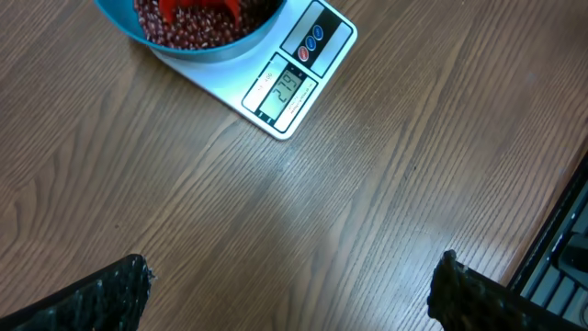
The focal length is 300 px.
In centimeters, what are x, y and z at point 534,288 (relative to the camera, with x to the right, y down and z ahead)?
(27.3, 13.9, 33.7)

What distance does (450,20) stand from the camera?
13.96 inches

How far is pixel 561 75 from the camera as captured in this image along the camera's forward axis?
36.3 centimetres

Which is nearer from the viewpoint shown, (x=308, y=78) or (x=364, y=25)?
(x=308, y=78)

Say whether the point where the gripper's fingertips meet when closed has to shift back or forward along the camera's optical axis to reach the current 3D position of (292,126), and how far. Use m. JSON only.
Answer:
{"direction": "forward", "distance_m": 0.219}

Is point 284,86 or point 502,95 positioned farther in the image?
point 502,95

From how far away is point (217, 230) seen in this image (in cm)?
31.6

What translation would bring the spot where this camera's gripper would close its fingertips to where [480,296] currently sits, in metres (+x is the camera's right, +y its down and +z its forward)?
(0.047, -0.002, -0.022)

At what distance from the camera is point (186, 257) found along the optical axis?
12.25 inches

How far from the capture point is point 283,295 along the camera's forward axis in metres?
0.318

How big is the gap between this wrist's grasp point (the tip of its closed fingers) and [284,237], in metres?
0.231

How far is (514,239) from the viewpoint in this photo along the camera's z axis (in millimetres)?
346

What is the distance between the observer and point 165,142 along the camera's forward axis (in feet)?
1.039

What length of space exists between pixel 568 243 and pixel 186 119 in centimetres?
44.8

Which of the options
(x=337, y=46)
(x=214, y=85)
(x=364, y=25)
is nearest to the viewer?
(x=214, y=85)

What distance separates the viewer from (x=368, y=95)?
340 millimetres

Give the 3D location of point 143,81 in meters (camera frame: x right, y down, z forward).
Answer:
(-0.162, -0.091, 0.319)

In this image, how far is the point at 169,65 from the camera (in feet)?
0.988

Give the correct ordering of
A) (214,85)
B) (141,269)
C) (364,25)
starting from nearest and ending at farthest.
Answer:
(141,269)
(214,85)
(364,25)

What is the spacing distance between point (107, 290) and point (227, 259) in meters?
0.250

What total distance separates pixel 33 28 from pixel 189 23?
0.609ft

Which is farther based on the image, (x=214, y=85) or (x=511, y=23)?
(x=511, y=23)

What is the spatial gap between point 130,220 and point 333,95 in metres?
0.255

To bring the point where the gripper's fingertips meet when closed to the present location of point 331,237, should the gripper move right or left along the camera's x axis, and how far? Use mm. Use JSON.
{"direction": "right", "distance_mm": 41}

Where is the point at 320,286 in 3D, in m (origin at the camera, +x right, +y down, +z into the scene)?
(0.027, 0.130, 0.322)

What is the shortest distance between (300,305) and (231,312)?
0.239ft
